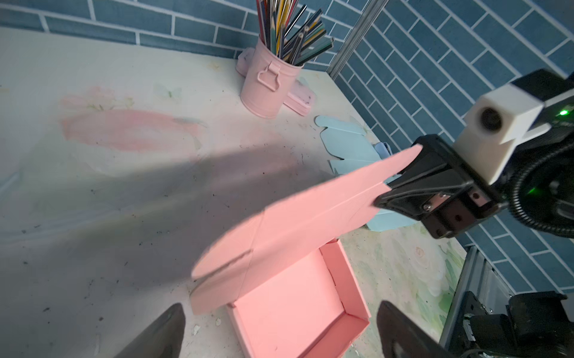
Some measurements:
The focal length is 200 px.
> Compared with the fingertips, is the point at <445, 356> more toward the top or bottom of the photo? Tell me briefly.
The point at <445, 356> is closer to the bottom edge than the fingertips.
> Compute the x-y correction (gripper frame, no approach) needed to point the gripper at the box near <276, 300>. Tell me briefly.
Go 2 mm left and 138 mm down.
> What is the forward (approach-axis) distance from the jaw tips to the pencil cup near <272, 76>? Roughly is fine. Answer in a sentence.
Along the tool axis, the pencil cup near <272, 76> sits beyond the tool tip by 364 mm.
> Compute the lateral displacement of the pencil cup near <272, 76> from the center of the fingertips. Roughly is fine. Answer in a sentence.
The TCP must translate sideways to align with the pencil cup near <272, 76>, by 8 mm left.
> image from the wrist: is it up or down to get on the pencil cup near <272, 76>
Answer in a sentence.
To line up on the pencil cup near <272, 76>, the camera view shows the gripper should go up.
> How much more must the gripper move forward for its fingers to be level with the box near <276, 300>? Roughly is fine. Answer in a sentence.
Counting only the direction the gripper points, the box near <276, 300> is ahead of the jaw tips by 112 mm.
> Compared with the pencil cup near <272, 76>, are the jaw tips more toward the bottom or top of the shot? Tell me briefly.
The jaw tips are closer to the bottom edge than the pencil cup near <272, 76>.
